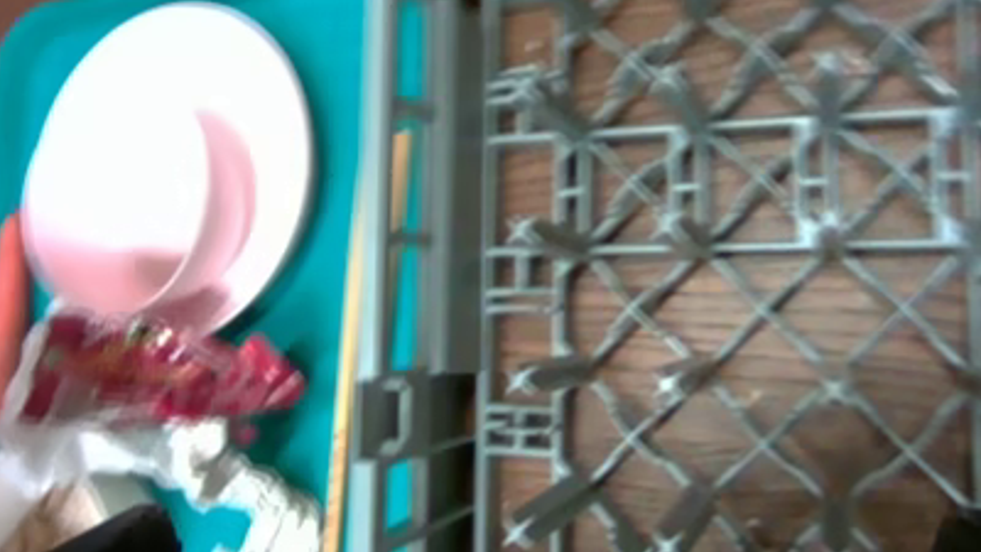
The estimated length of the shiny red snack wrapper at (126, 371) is 0.128 metres.
